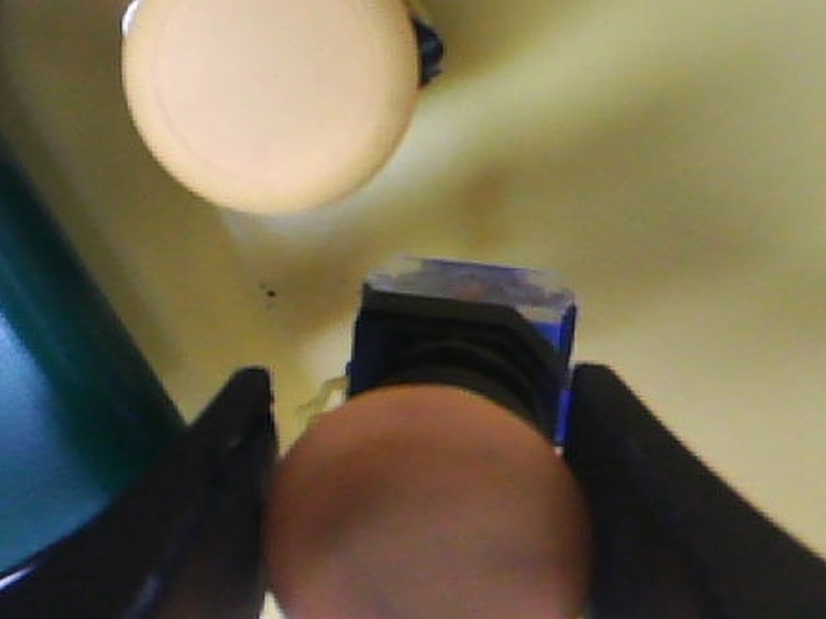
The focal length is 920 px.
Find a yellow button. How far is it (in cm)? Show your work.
Location: (271, 60)
Edge pixels: (124, 67), (417, 67)
Apparent span = 417 - 124 = 293 px
True span ~ 3.9 cm
Depth = focal length * true span / apparent span = 920 * 3.9 / 293 = 12.2 cm
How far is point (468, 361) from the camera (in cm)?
11.3
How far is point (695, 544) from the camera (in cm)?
7.6
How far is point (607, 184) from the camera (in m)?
0.20
